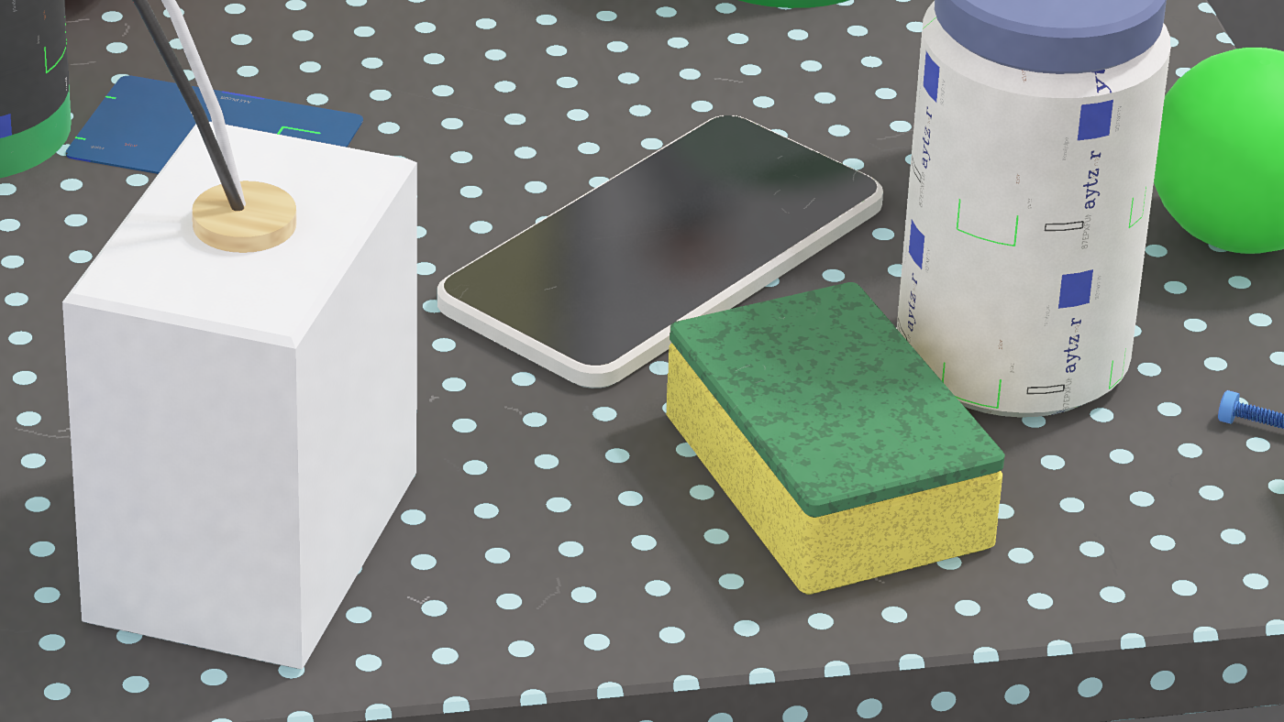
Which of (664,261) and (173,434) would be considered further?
(664,261)

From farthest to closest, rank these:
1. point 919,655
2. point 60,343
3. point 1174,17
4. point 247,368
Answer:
point 1174,17, point 60,343, point 919,655, point 247,368

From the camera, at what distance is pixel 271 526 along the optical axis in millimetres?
1057

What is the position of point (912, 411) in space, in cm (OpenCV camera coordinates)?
(7.7, 1.5, 113.6)

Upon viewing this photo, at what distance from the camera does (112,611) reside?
3.580ft

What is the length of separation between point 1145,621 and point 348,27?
39.9 cm

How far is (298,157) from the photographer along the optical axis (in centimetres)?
109.3

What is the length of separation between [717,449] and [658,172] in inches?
6.22

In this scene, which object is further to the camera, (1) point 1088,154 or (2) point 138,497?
(1) point 1088,154

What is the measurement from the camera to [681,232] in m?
1.26

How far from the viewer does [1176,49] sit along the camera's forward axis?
1.38m

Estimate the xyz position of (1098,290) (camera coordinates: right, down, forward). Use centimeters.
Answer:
(13.4, -2.1, 116.7)

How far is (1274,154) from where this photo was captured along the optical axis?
1229 mm

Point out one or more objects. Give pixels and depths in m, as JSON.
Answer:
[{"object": "phone", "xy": [658, 249], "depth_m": 1.247}, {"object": "ball", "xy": [1226, 150], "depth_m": 1.231}]

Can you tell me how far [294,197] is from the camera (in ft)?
3.53

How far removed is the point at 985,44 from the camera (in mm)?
1124

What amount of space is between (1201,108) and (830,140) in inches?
5.46

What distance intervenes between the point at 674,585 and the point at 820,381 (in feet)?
0.25
